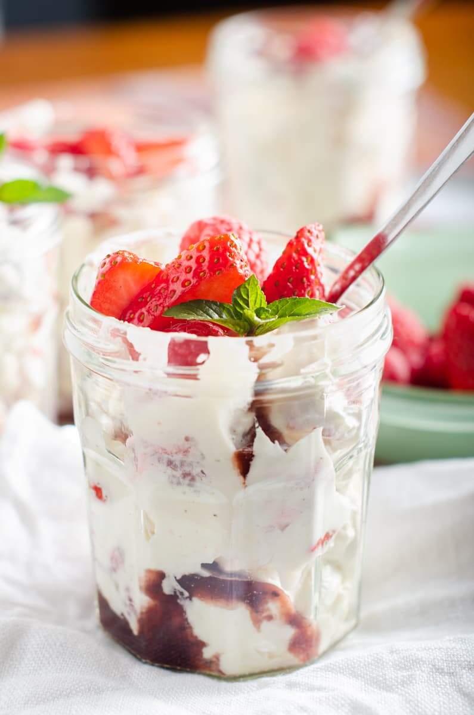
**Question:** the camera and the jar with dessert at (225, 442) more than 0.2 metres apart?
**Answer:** Yes.

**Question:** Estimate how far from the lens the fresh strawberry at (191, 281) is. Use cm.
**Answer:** 36.1 centimetres.

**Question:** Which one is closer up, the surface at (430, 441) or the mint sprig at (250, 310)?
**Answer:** The mint sprig at (250, 310).

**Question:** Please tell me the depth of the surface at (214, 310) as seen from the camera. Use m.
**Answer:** 0.356 metres.

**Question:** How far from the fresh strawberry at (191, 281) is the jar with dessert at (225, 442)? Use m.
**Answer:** 0.043 metres.

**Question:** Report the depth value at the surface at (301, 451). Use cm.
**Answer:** 35.9 centimetres.

